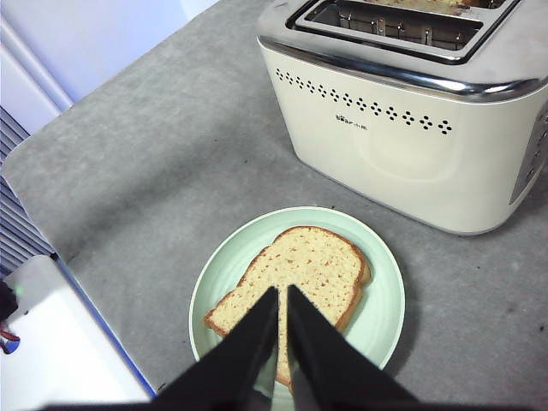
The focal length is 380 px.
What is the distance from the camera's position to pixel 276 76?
0.36 m

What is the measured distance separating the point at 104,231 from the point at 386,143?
376mm

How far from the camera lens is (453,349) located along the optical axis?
0.32m

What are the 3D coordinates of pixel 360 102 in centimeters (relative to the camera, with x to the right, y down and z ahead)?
(6.2, -8.0, 30.4)

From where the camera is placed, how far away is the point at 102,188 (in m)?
0.56

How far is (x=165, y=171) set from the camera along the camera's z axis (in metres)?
0.55

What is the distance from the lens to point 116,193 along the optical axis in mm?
545

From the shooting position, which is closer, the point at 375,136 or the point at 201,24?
the point at 375,136

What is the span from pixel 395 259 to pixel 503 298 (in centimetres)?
9.5

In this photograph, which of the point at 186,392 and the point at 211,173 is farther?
the point at 211,173

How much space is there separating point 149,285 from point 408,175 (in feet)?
0.98

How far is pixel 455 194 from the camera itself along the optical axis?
31.6 centimetres

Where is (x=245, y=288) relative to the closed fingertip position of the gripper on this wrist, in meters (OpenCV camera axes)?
(-0.036, 0.052, 0.253)

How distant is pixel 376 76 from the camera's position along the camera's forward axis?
0.907 feet

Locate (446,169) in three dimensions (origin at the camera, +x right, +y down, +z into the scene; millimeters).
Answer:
(128, -27, 299)

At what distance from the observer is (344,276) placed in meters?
0.35

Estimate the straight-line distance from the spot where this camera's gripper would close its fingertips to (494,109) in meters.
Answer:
0.20

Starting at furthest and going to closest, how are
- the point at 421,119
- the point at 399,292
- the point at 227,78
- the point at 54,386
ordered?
the point at 227,78, the point at 54,386, the point at 399,292, the point at 421,119

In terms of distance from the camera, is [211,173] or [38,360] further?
[211,173]

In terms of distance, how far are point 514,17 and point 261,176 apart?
0.31 metres

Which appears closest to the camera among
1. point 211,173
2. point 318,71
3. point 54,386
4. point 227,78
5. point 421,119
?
point 421,119

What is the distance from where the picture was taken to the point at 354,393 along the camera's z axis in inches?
2.65

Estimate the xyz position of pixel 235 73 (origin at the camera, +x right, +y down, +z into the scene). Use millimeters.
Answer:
(-75, -220, 648)

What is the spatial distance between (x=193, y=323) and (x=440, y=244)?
24.6 cm

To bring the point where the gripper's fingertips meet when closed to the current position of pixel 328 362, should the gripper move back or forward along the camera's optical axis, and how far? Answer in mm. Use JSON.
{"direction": "back", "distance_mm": 46}

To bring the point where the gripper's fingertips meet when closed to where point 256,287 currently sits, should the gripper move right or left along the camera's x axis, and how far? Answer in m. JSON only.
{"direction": "left", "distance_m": 0.025}

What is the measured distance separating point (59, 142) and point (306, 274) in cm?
52.6
